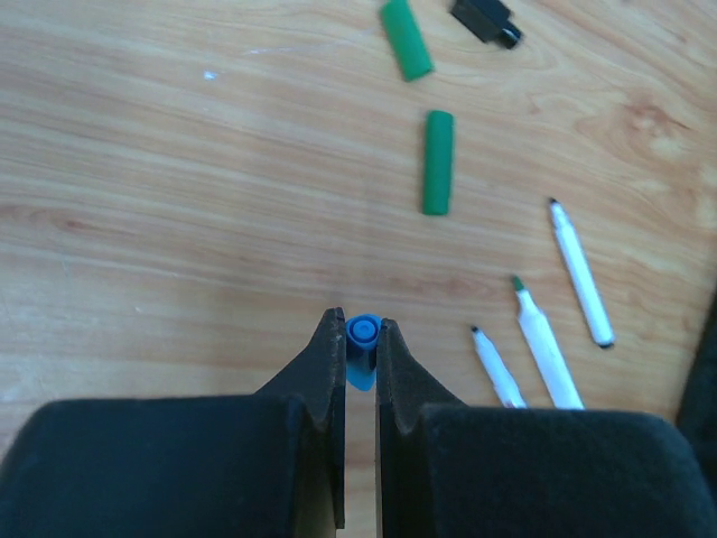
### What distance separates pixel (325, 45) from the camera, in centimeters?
Approximately 16.6 centimeters.

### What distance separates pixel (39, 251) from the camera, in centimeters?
Approximately 13.2 centimeters.

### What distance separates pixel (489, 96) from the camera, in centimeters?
Approximately 19.9 centimeters.

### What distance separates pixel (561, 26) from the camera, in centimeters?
Approximately 21.6 centimeters.

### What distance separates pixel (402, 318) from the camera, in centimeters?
Approximately 18.4 centimeters.

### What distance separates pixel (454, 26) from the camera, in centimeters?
Approximately 19.0 centimeters.

